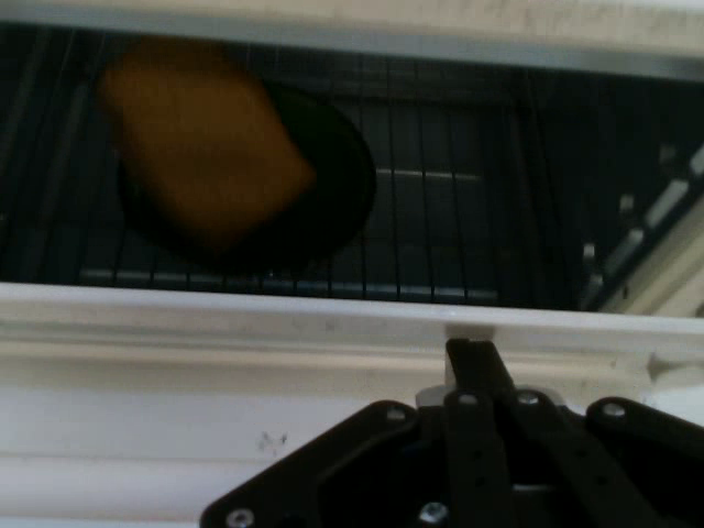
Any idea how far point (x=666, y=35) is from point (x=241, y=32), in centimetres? 13.8 cm.
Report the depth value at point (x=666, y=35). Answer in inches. 8.6 in.
